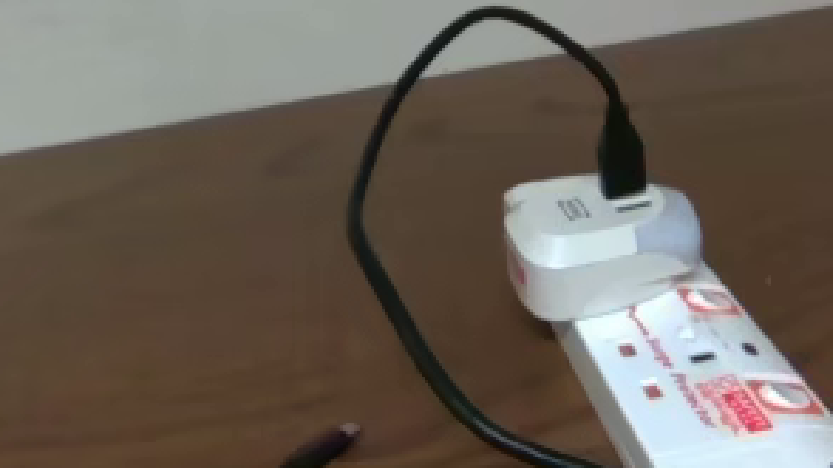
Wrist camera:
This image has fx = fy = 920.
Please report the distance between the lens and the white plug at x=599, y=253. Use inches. 13.0
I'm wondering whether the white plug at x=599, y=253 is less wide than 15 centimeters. Yes.
